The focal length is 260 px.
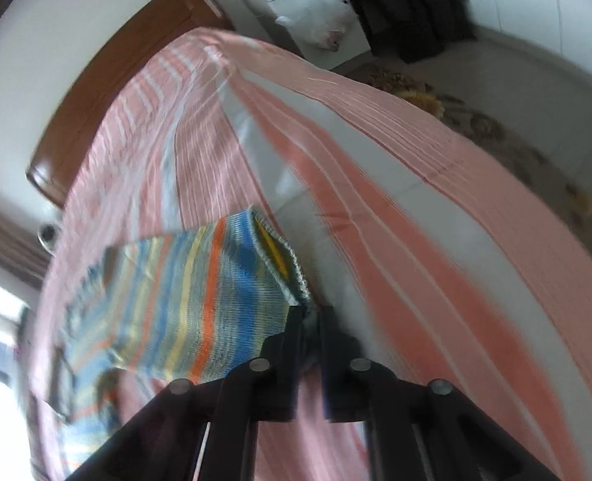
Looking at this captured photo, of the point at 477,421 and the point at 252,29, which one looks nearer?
the point at 477,421

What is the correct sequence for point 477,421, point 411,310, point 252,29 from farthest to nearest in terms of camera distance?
point 252,29 → point 411,310 → point 477,421

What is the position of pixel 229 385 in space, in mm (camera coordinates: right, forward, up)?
(-20, 64, -42)

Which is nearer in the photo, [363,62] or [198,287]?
[198,287]

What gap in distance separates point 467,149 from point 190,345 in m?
0.242

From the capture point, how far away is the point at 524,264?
0.302 ft

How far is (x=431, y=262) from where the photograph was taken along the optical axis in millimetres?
111

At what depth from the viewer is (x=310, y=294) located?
4.96 inches

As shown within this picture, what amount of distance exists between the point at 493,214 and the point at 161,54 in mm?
1508

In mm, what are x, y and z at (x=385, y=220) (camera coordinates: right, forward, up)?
(48, 134, 11)

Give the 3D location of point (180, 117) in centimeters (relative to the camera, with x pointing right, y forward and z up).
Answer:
(-22.7, 42.9, 23.9)

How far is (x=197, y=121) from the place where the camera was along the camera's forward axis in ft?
1.130

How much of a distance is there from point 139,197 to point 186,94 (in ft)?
1.642

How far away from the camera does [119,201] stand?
44.2 cm

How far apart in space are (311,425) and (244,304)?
0.239 ft

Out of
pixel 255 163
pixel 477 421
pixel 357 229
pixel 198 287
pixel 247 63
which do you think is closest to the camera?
pixel 477 421

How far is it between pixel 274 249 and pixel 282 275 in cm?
1.7

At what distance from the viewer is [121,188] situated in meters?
0.491

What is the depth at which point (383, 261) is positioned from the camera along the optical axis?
0.392 feet

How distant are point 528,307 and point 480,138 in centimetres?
91.7

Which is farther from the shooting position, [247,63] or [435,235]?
[247,63]

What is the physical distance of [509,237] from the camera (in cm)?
10.4

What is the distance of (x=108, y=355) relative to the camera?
206 mm
